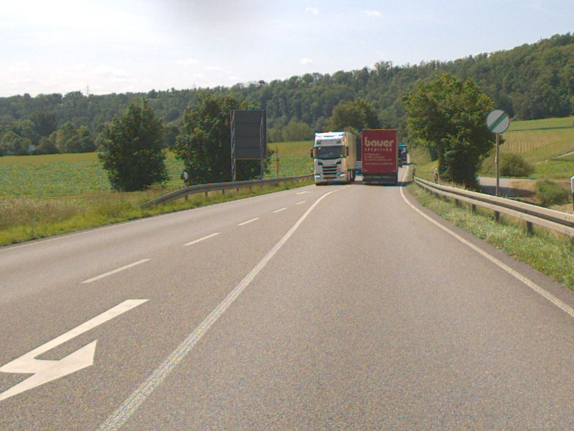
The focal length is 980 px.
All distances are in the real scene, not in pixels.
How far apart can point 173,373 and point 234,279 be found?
18.5 feet

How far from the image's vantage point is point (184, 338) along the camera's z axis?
8874mm

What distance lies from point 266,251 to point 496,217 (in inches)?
285

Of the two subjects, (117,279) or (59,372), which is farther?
(117,279)

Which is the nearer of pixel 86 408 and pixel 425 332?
pixel 86 408

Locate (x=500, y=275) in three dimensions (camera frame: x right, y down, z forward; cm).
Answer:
(290, 78, 1322)

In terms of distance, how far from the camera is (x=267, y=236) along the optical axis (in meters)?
20.4

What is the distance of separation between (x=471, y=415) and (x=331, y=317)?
3901 millimetres

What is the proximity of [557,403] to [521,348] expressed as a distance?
1.88 m

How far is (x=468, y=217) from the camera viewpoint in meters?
24.3

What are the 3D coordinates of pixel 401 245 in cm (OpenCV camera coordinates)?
(212, 54, 1808)

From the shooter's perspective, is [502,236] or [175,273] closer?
[175,273]

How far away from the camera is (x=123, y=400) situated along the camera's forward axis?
6.51 m

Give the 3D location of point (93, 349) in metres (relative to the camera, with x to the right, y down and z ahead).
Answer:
(-1.58, 1.04, 8.30)

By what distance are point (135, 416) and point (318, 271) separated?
7834mm

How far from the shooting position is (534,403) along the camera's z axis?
6.01 metres

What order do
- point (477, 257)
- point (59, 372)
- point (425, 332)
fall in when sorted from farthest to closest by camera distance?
1. point (477, 257)
2. point (425, 332)
3. point (59, 372)

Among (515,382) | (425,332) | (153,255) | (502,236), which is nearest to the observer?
(515,382)

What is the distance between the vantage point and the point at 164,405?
647 cm

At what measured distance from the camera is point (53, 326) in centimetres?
956

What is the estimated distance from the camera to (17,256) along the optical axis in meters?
18.1

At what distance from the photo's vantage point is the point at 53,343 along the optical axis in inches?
337

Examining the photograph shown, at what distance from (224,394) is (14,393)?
137 centimetres
